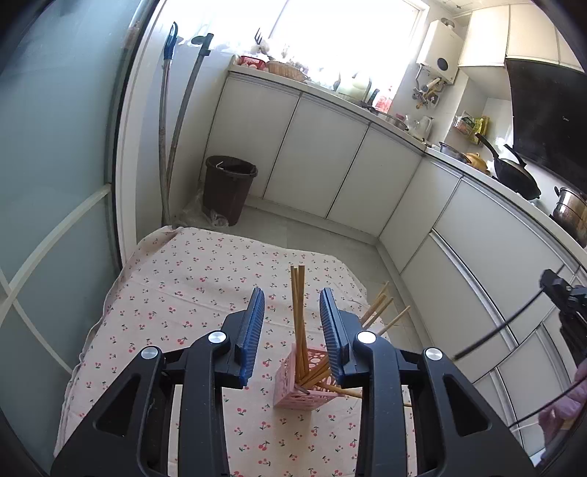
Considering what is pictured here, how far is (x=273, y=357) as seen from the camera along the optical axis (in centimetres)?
36.4

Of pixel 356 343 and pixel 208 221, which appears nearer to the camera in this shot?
pixel 356 343

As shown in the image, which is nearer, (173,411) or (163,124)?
(173,411)

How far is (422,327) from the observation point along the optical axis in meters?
0.889

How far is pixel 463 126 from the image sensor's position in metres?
1.143

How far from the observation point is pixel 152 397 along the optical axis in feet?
0.153

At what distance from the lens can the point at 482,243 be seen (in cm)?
66.4

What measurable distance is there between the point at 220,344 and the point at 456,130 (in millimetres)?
1901

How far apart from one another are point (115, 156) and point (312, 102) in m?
1.012

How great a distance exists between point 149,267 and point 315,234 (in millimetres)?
1060

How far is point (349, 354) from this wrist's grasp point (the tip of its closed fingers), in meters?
0.061

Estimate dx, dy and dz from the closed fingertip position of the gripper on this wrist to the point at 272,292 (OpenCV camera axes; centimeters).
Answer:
(-4.6, 8.2, 35.6)

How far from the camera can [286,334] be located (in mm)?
417

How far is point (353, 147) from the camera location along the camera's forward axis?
44.90 inches

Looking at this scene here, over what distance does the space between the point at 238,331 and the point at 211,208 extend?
40.54 inches

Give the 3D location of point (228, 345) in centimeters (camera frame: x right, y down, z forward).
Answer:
(-2.4, 3.9, 7.6)

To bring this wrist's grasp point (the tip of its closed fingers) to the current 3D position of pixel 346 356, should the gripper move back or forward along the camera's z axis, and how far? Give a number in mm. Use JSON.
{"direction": "back", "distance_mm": 58}

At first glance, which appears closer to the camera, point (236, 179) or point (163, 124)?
point (163, 124)

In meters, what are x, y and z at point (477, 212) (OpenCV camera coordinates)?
(0.774, -0.114, 0.717)

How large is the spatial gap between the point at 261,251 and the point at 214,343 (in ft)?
1.724

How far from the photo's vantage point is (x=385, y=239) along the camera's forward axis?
1.389 metres

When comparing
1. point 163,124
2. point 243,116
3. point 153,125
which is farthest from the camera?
point 243,116

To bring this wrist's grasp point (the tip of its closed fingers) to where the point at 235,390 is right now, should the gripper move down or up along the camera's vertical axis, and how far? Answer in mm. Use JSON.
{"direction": "down", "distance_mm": 200}

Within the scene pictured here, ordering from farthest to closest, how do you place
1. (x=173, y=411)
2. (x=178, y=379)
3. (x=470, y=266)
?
(x=470, y=266), (x=173, y=411), (x=178, y=379)

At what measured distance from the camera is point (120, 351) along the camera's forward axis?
249mm

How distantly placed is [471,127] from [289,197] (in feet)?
4.762

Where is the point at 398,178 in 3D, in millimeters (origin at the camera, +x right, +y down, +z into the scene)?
(638, -369, 1237)
